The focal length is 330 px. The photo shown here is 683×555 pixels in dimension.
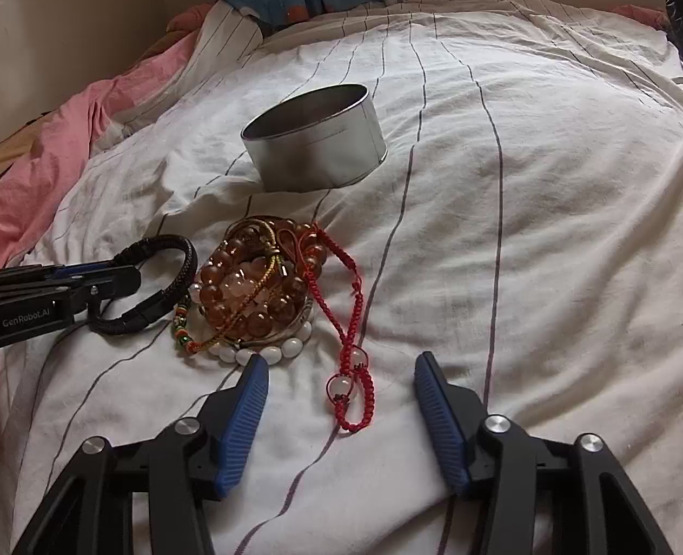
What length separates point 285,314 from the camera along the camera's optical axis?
0.140 metres

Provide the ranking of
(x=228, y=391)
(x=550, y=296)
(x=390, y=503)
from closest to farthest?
(x=390, y=503), (x=228, y=391), (x=550, y=296)

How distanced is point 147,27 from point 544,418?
1.410 metres

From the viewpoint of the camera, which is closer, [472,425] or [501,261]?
[472,425]

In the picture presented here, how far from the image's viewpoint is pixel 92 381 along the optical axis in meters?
0.119

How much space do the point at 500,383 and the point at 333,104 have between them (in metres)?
0.234

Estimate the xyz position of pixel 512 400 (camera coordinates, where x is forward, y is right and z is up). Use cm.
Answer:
(9.5, 5.7, -4.1)

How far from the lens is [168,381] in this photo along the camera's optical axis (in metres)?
0.127

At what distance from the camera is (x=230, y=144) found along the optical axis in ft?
0.948

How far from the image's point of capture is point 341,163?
0.201 meters

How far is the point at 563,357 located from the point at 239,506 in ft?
0.386

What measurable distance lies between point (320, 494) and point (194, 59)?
31.00 inches

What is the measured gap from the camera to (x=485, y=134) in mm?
187

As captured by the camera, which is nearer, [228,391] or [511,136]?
[228,391]

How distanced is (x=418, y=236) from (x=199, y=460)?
0.437 feet

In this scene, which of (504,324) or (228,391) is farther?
(504,324)

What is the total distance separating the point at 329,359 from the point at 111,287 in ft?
0.445

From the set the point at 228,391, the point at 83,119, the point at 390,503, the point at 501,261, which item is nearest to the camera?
the point at 390,503

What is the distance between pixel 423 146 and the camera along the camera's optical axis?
0.633 ft

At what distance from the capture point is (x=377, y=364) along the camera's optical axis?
123 millimetres

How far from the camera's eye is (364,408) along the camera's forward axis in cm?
10.9

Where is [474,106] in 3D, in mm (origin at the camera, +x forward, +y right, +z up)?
(235, 110, 142)

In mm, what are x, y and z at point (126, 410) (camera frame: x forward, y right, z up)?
(109, -89, -55)
